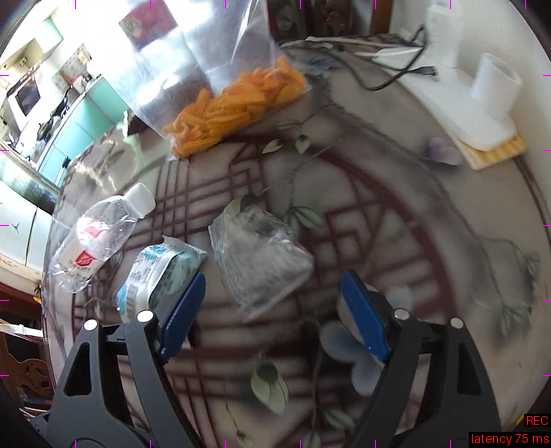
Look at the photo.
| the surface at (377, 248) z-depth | 0.13 m |
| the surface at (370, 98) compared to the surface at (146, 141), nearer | The surface at (370, 98) |
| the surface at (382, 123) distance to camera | 0.18 m |
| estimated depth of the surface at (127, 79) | 0.14 m |
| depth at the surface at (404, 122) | 0.17 m |
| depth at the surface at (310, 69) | 0.24 m |
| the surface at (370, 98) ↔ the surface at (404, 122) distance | 0.05 m |
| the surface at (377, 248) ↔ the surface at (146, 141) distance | 0.32 m |
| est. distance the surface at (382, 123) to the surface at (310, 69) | 0.15 m |
